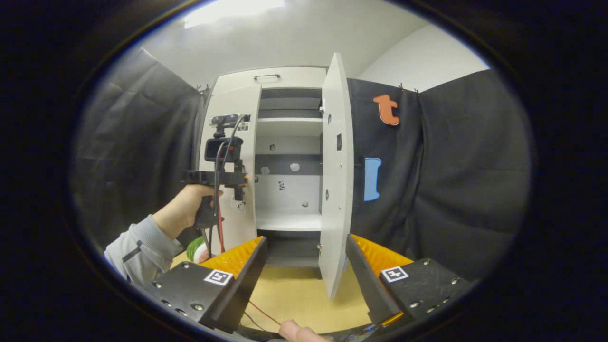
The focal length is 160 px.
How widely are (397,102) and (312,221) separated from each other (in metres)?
1.098

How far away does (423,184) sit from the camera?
0.792m

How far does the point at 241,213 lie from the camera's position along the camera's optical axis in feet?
1.593

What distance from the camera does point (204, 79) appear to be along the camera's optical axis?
2.923ft

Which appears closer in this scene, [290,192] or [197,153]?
[197,153]

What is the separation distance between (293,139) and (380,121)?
23.35 inches

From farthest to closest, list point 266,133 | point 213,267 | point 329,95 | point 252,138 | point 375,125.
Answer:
point 375,125 → point 266,133 → point 252,138 → point 329,95 → point 213,267

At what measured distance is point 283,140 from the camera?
2.646 ft

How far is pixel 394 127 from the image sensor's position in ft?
2.839

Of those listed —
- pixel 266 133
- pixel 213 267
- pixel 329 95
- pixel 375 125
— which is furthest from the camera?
pixel 375 125

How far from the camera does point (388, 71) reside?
3.787 ft

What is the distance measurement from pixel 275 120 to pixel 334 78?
0.284 m

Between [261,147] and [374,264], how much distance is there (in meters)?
0.810

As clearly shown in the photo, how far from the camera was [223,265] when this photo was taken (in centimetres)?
8.3

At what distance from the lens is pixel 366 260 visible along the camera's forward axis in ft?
0.307

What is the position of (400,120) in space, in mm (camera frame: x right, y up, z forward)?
(670, 430, 856)

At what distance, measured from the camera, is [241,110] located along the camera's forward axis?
1.630ft

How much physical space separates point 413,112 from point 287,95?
933 millimetres

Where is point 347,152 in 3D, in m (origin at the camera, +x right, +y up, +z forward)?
(0.081, 0.048, 0.278)

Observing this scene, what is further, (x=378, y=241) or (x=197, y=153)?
(x=378, y=241)

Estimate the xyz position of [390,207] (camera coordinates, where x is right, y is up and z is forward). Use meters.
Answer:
(0.571, -0.248, 0.885)

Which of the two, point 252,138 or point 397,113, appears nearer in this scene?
point 252,138

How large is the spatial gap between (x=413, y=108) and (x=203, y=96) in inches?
63.71
